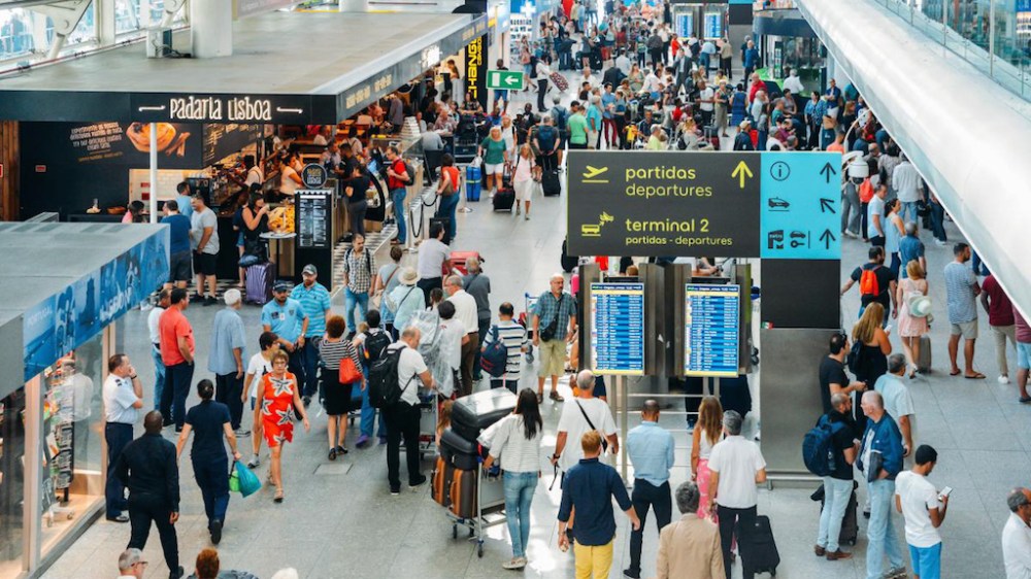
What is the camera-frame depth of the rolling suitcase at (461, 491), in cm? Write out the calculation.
Edge pixels: (463, 469), (461, 519)
True span across the view: about 36.6 cm
Apparent span = sqrt((463 - 461)^2 + (519 - 469)^2) = 50 px
Focal length: about 1540 px
Depth = focal length * true span / apparent span = 1540 * 36.6 / 50 = 1127.3 cm
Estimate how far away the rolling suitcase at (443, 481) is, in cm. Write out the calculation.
Edge pixels: (443, 457), (439, 504)
True span across the view: about 35.3 cm
Apparent span = sqrt((443 - 439)^2 + (504 - 457)^2) = 47 px
Depth = focal length * true span / apparent span = 1540 * 35.3 / 47 = 1156.6 cm
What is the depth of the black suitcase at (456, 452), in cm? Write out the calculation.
Edge pixels: (453, 429), (453, 467)
True span across the view: about 28.4 cm
Apparent span = 467 - 429 = 38 px
Depth = focal length * true span / apparent span = 1540 * 28.4 / 38 = 1150.9 cm
